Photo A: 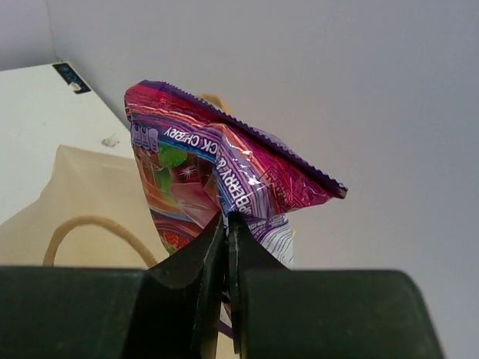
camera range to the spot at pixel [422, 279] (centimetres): 32.7
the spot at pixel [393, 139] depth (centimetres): 29.3
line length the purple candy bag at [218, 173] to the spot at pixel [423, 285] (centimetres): 31.9
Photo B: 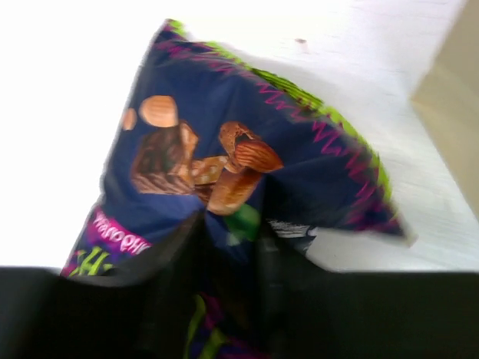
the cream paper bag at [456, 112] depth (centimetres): 15.0
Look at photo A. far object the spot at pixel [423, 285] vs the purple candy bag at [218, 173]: spot at pixel [423, 285]
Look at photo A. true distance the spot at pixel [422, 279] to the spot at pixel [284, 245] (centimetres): 27.0
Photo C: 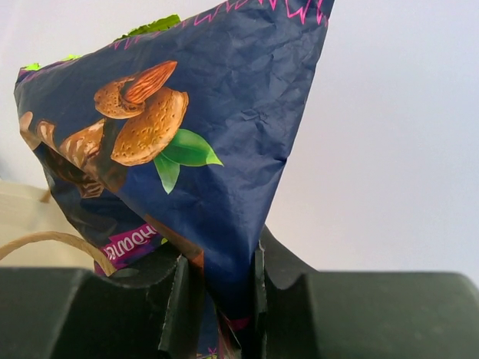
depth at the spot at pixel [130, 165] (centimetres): 9.9
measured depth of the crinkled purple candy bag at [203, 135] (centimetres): 9.2
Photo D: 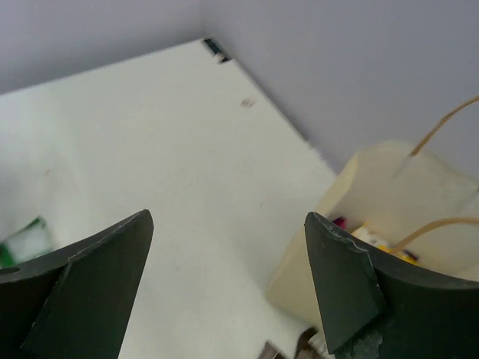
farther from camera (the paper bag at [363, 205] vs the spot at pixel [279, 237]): spot at pixel [279, 237]
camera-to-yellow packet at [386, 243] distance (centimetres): 41.7
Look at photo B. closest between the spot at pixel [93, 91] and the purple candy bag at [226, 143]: purple candy bag at [226, 143]
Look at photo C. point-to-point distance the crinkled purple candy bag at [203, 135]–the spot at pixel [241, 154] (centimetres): 1.3
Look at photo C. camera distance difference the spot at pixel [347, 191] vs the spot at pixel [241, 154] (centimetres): 22.3
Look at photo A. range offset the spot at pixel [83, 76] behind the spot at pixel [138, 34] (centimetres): 18.4
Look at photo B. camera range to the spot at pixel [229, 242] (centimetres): 10.9
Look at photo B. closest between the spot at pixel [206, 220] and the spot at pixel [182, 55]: spot at pixel [206, 220]
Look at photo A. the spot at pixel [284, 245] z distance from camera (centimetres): 14.4
